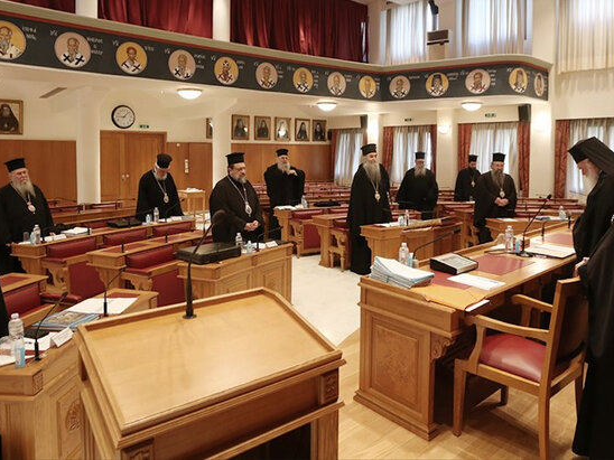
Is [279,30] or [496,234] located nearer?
[496,234]

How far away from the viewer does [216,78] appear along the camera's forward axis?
375 inches

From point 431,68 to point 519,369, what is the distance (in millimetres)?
9951

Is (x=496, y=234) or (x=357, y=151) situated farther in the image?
(x=357, y=151)

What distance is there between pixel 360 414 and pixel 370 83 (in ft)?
32.6

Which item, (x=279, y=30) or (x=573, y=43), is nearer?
(x=573, y=43)

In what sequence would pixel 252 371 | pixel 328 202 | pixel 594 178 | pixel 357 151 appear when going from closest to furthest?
pixel 252 371
pixel 594 178
pixel 328 202
pixel 357 151

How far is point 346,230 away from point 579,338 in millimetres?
5516

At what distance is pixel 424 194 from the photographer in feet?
35.2

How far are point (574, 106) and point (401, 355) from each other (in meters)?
11.3

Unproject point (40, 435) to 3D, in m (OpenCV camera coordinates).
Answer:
(-1.24, 0.96, 2.36)

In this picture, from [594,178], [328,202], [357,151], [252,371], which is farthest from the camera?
[357,151]

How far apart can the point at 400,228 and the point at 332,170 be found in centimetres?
1191

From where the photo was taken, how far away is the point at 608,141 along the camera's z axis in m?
12.3

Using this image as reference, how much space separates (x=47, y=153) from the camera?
41.6 feet

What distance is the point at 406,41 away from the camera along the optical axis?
16118 millimetres

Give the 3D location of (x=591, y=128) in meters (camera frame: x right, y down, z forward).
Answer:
(6.77, -2.43, 12.50)

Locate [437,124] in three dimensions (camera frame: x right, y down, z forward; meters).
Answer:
(3.83, -3.10, 15.27)

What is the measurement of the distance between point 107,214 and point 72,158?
4915 millimetres

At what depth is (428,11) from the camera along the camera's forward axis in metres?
15.5

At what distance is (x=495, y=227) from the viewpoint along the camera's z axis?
853 cm

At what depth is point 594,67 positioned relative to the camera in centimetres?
1206

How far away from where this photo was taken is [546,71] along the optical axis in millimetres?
12487
